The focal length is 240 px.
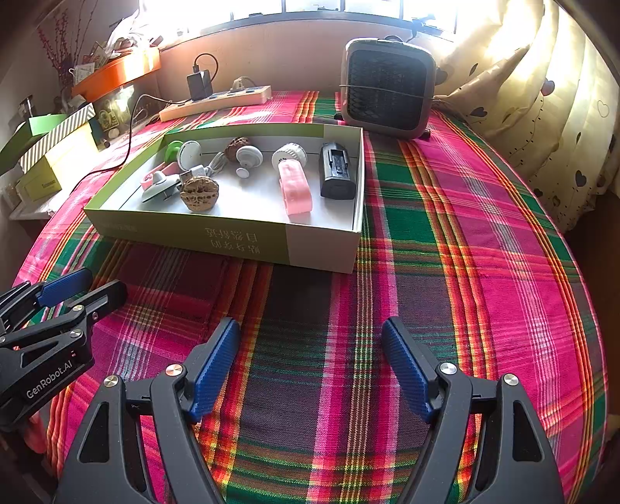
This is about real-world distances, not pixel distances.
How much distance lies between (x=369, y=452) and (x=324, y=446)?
0.072 ft

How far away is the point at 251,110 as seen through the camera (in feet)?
1.165

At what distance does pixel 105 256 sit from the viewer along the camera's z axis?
158 mm

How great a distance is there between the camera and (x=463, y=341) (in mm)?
112

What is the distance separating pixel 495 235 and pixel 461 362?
12.7 centimetres

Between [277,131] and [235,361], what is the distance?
8.31 inches

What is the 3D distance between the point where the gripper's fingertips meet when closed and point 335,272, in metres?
0.036

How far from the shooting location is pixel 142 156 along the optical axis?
0.205 metres

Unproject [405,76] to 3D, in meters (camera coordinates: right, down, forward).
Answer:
(0.113, -0.212, 0.197)

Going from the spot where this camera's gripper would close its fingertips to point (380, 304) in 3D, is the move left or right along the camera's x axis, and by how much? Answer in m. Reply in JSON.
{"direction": "right", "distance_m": 0.040}

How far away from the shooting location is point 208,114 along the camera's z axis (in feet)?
1.235

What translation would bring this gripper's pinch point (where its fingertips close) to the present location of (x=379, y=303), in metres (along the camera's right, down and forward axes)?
(0.039, -0.012, 0.001)

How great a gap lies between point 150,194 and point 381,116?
270mm

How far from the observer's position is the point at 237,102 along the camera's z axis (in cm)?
38.0

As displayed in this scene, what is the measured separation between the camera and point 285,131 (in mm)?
216

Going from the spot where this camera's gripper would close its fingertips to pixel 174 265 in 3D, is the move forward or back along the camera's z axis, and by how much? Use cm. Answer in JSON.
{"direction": "forward", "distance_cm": 2.1}

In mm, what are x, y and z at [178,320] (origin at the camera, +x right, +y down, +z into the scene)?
(-77, 36, 124)

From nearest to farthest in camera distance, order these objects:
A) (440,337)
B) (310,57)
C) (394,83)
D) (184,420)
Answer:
1. (184,420)
2. (440,337)
3. (394,83)
4. (310,57)

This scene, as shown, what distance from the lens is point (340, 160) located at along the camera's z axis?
186mm

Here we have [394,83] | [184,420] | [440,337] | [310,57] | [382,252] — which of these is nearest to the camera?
[184,420]

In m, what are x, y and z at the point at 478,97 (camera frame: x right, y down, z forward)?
(0.366, -0.349, 0.321)

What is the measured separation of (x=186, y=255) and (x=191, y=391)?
0.114 m

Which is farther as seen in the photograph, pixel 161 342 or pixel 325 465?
pixel 161 342

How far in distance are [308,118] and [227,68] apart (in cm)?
38.7

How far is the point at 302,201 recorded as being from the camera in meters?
0.159

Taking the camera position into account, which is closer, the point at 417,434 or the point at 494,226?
the point at 417,434

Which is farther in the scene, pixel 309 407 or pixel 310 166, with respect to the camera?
pixel 310 166
